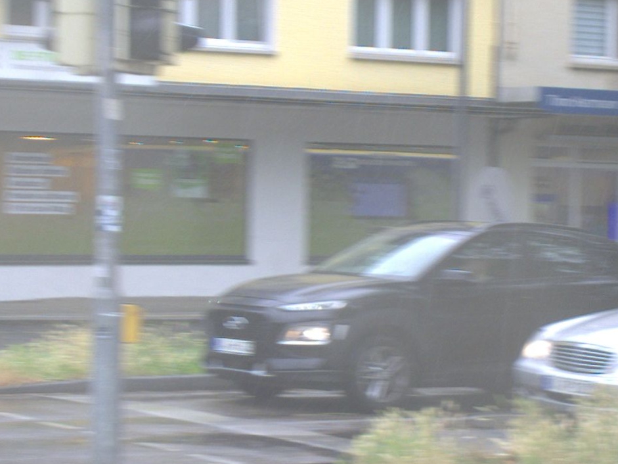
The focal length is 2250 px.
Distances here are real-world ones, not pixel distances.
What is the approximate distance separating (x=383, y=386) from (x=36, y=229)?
59.3 feet

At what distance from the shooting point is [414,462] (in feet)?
43.4

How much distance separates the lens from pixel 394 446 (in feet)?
43.7

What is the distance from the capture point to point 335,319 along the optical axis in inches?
692

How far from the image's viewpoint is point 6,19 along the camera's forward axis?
3457 centimetres

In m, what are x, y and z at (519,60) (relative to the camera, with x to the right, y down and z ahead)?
(3.76, -3.03, 40.40)

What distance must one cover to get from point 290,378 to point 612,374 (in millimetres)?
2818

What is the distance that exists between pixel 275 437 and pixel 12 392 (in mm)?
3373

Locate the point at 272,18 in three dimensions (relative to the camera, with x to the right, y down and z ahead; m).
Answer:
(-0.61, -3.54, 37.64)

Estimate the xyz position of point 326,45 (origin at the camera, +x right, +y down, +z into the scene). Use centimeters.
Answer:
(30, -312, 3805)

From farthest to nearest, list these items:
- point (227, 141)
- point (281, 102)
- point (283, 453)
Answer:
point (227, 141), point (281, 102), point (283, 453)

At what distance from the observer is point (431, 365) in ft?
59.1

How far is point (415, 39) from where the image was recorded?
130 ft

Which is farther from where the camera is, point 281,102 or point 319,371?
point 281,102

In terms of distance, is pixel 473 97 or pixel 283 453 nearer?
pixel 283 453

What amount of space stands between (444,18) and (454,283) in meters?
21.9

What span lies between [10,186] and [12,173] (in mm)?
253

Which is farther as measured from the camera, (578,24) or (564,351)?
(578,24)

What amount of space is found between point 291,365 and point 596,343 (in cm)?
267

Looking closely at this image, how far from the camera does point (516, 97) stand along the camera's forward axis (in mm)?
40408

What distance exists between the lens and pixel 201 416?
17.2 meters

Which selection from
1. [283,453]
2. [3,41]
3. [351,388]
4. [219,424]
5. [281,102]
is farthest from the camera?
[281,102]

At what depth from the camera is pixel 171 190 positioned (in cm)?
3633
